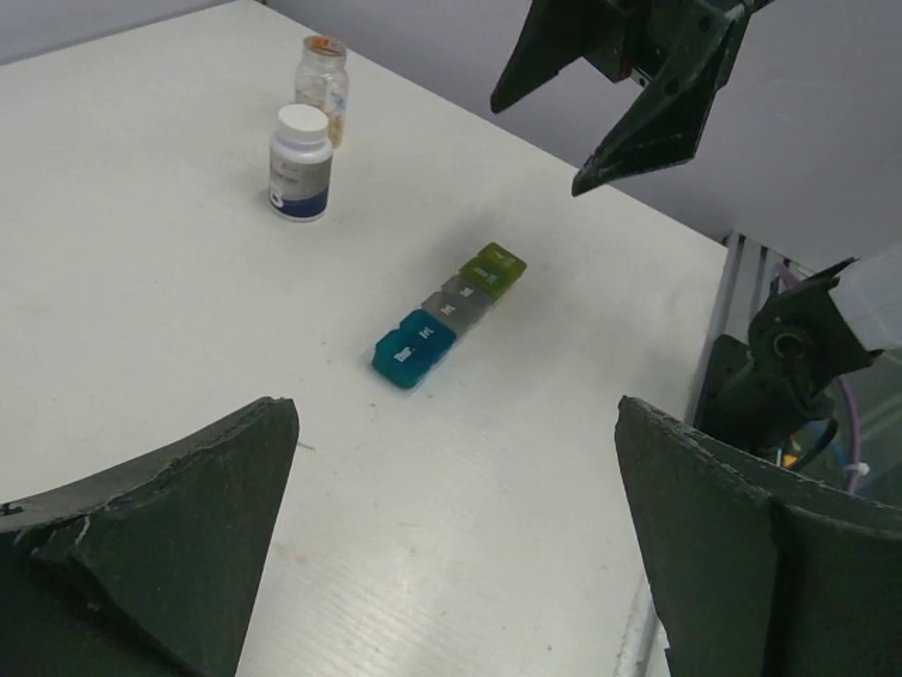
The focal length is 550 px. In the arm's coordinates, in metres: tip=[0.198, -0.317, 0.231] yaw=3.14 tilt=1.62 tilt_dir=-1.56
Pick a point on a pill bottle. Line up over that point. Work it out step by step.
Pill bottle: at (299, 147)
Going straight down, the gripper lands at: (356, 626)
Gap right in the picture ≈ -0.097 m
Gap up in the picture ≈ 0.318 m
Picture right, in the arm's axes = (cos(yaw), sin(yaw)) = (cos(3.14), sin(3.14)) = (-1.000, 0.002)
Picture up, in the arm's axes = (-sin(yaw), cos(yaw)) = (-0.002, -1.000)
Move = gap right * picture right + gap up * picture up = -0.097 * (-1.000, 0.002) + 0.318 * (-0.002, -1.000) = (0.096, -0.318) m
Target = tip + move = (0.198, -0.317) + (0.096, -0.318) = (0.294, -0.635) m
Distance to move = sqrt(0.096^2 + (-0.318)^2) = 0.332 m
Lined up to begin with (within 0.02 m)? 0.332 >= 0.02, so no
